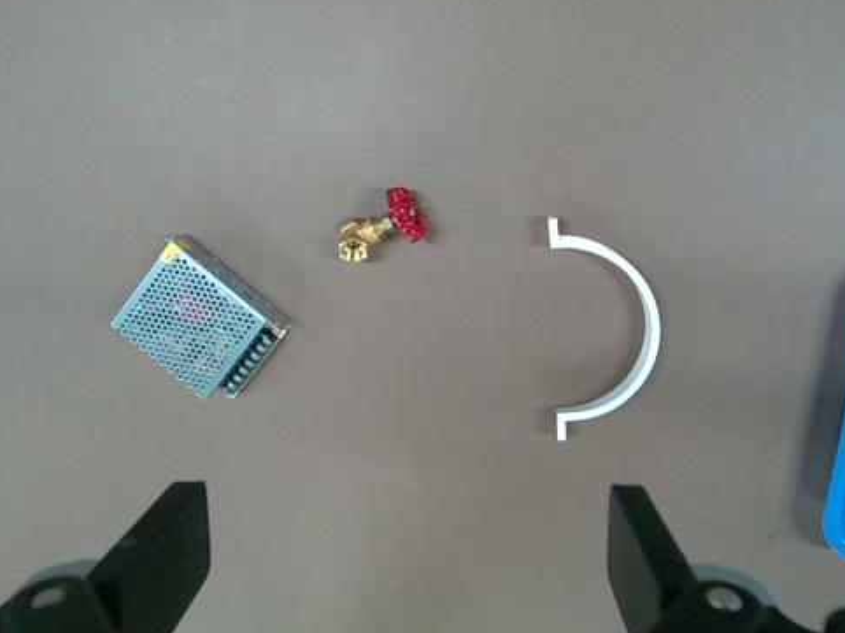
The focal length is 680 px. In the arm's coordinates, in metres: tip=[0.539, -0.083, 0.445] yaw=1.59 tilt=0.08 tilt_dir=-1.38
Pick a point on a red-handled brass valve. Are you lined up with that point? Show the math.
Red-handled brass valve: pixel (404, 218)
Spot straight below the gripper: (479, 283)
Gap right in the image ≈ -0.059 m
Gap up in the image ≈ 0.060 m
Image right, in the arm's axes = (cos(yaw), sin(yaw)) = (cos(1.59), sin(1.59)) = (-0.019, 1.000)
Image up, in the arm's axes = (-sin(yaw), cos(yaw)) = (-1.000, -0.019)
Move = gap right · image right + gap up · image up = -0.059 · (-0.019, 1.000) + 0.060 · (-1.000, -0.019) = (-0.059, -0.060) m
Goal = tip + move = (0.539, -0.083) + (-0.059, -0.060) = (0.480, -0.143) m
Distance to move = √((-0.059)² + (-0.060)²) = 0.084 m
Lined up (within 0.02 m)? 0.084 ≥ 0.02, so no
